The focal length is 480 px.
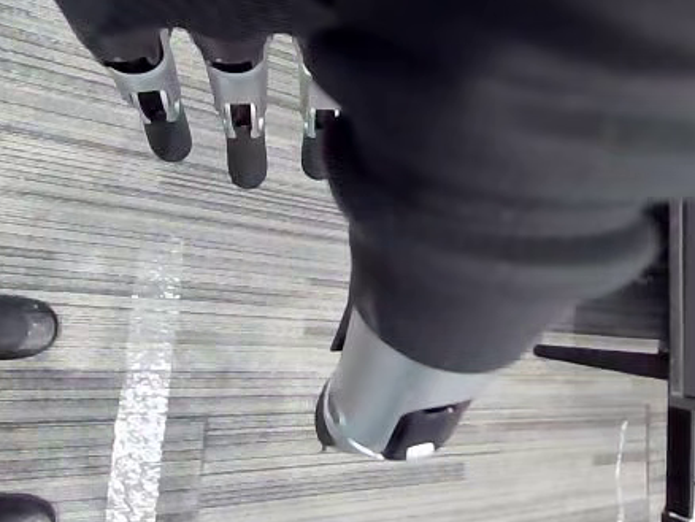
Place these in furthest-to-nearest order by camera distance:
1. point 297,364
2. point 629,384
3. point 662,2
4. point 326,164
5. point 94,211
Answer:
point 629,384 → point 297,364 → point 94,211 → point 326,164 → point 662,2

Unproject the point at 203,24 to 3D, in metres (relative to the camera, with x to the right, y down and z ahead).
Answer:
(-0.021, -0.035, 0.068)

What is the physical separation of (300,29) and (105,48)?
0.059 m

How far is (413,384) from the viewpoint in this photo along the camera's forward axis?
0.078 metres

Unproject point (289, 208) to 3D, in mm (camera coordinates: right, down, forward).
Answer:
(-88, -79, 713)

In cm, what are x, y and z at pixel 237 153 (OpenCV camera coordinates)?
(-4.1, -4.0, 17.1)

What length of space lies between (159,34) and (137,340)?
1.884 feet

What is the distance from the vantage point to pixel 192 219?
2.095 feet

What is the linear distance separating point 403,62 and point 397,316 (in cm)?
3.7

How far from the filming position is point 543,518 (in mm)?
909

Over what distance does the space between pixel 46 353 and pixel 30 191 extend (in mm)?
197

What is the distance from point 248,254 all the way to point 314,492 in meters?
0.360

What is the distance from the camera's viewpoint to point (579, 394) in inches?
38.39

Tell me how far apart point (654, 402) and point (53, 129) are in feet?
3.894

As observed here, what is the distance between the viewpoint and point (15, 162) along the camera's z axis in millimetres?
533

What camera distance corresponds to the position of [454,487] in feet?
2.694

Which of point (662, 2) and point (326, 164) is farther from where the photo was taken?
point (326, 164)

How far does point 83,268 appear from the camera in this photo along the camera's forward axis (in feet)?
1.863

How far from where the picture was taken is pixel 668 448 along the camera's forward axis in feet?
3.340

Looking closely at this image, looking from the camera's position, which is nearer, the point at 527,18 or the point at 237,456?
the point at 527,18

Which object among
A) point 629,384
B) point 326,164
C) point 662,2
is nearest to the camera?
point 662,2

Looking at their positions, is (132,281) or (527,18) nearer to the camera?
(527,18)

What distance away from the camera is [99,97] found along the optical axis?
58.2cm
